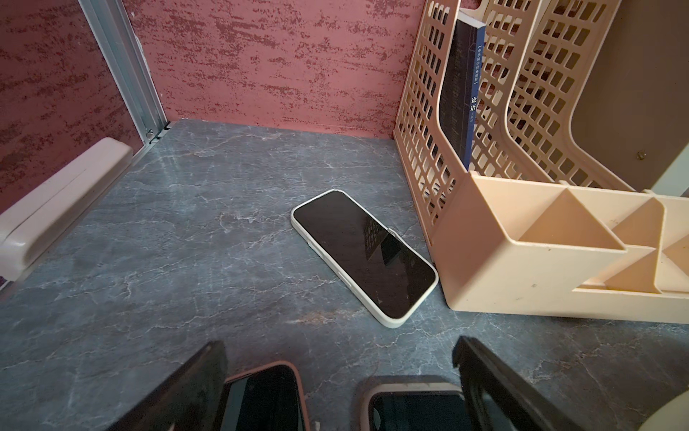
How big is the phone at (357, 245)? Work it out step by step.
Actual span ≈ 15.1 cm
Edges: (311, 199), (418, 306)
Span in pixels = √((418 − 311)² + (306 − 199)²) = 151 px
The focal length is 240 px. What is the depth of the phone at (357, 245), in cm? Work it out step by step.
Depth = focal length × actual span ÷ span in pixels = 240 × 15.1 ÷ 151 = 24.0 cm
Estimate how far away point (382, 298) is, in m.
0.203
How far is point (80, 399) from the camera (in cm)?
14.6
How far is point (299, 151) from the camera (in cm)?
36.5
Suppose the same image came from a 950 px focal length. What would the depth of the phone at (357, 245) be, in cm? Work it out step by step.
Depth = focal length × actual span ÷ span in pixels = 950 × 15.1 ÷ 151 = 95.0 cm
